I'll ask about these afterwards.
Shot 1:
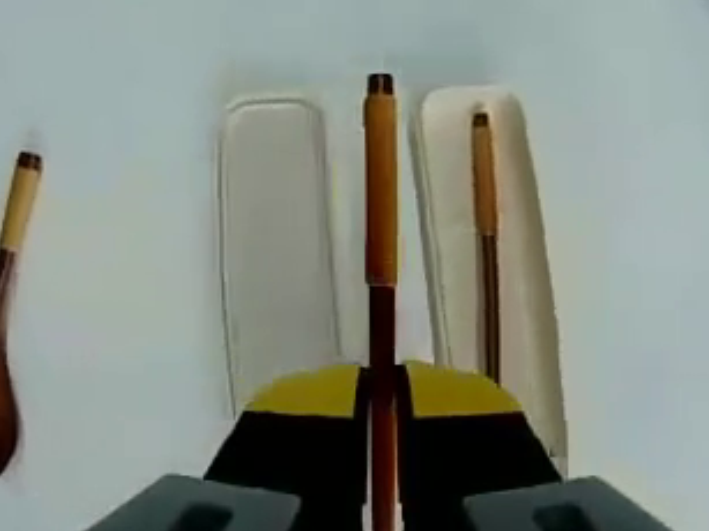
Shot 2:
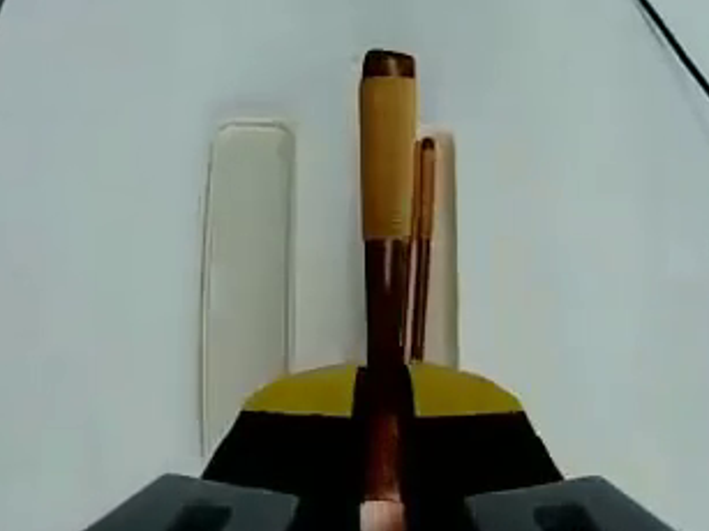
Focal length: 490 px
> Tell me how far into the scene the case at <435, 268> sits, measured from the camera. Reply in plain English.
28.2 cm or so.
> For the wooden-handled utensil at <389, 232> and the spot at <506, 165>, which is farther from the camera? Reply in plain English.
The spot at <506, 165> is the more distant one.
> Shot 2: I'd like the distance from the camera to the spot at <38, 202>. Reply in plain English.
Around 28.3 cm.
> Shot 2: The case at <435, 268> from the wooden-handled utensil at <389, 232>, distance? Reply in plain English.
~15.8 cm
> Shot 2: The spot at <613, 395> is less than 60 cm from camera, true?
yes
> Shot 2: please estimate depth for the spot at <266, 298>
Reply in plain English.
The camera is 27.9 cm from the spot at <266, 298>.
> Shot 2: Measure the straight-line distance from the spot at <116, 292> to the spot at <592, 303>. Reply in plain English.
I get 29.3 cm.
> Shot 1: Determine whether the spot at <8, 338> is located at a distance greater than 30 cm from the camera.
no
